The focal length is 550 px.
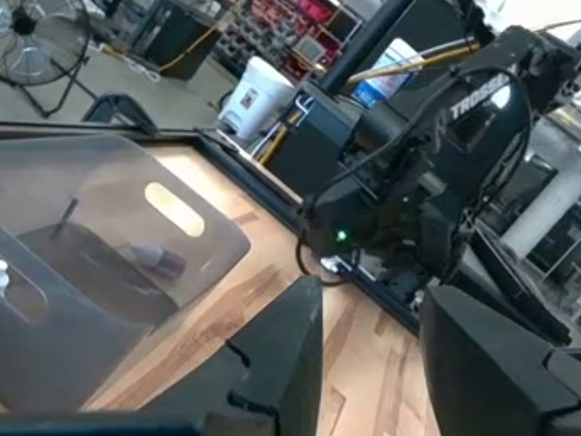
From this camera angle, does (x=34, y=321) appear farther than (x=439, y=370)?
Yes

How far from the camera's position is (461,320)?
0.084 meters

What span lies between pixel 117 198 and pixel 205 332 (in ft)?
0.414

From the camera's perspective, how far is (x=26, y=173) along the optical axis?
1.155ft

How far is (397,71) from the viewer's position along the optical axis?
129.8 cm

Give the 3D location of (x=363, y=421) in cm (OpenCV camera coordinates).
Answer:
(6.4, 17.6, 47.2)

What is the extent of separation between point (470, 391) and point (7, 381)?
0.880ft

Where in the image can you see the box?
[58, 262]

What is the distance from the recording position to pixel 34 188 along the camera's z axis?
14.00 inches

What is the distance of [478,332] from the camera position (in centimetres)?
7.9

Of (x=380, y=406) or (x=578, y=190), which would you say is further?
(x=578, y=190)

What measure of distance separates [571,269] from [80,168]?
385.2cm

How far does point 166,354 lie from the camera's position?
39.8 centimetres

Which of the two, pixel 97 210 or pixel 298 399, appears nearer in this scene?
pixel 298 399

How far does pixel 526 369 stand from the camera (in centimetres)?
6.8

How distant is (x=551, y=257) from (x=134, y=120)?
3620 mm

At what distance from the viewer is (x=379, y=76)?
1.314 m

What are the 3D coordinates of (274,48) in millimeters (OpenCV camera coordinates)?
(-102, -1120, 3598)
